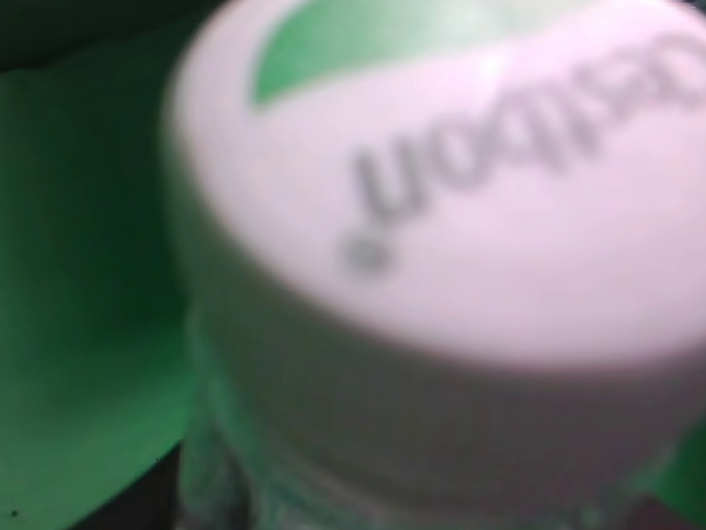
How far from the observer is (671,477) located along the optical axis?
355 mm

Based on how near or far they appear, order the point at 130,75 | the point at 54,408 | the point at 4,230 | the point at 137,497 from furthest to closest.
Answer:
1. the point at 130,75
2. the point at 4,230
3. the point at 54,408
4. the point at 137,497

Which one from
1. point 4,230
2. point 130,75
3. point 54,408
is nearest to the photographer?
point 54,408

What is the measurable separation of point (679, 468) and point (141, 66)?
0.521 metres

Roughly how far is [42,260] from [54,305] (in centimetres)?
4.2

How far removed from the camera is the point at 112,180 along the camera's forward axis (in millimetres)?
518

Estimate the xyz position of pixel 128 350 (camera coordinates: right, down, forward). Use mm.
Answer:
(-144, 55, 432)

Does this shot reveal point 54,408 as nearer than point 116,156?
Yes

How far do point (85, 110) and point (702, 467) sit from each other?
52.3 cm

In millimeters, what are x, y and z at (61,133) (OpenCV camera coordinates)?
(-241, -109, 554)

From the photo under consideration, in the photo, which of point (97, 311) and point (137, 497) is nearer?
point (137, 497)

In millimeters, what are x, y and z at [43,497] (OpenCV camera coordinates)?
(-174, 130, 384)

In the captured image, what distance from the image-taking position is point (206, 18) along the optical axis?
62.6 cm

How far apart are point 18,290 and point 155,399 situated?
5.51 inches

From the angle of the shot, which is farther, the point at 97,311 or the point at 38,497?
the point at 97,311

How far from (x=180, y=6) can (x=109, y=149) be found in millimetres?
175

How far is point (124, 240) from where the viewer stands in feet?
1.585

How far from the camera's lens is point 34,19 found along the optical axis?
57.4 cm

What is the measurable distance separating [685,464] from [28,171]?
0.503 meters

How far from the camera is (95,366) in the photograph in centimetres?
42.8

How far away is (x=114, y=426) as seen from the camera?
1.324 feet

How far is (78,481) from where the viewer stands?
0.387 metres

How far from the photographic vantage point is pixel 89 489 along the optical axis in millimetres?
384
